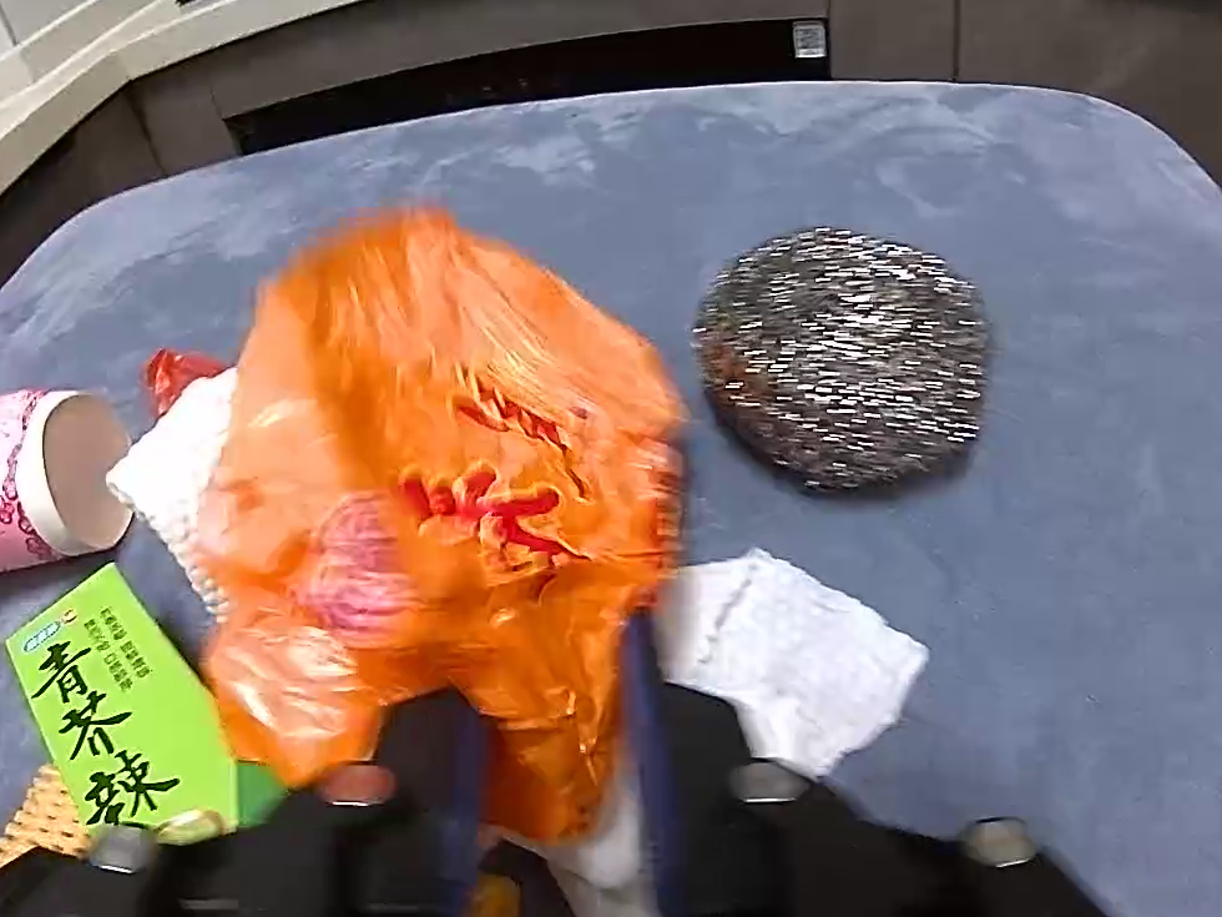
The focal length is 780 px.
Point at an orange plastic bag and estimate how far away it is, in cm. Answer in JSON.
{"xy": [434, 470], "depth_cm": 12.1}
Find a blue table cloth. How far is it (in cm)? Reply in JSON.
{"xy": [1182, 608], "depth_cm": 14.0}
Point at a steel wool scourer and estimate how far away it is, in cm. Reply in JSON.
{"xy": [846, 358], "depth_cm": 17.2}
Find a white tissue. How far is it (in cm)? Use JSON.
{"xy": [789, 670], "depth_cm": 15.6}
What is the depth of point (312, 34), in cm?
61.6
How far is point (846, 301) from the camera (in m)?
0.178
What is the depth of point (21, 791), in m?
0.164
